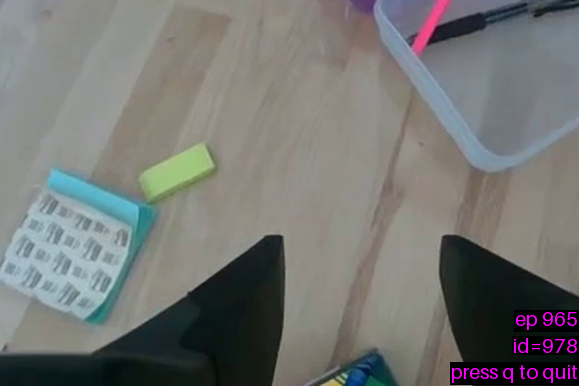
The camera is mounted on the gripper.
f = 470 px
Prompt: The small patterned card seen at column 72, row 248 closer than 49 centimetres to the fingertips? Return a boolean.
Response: True

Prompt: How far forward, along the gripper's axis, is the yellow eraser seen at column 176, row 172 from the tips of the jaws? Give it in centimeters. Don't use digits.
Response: Eighteen centimetres

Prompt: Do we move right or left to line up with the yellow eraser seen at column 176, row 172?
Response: Left

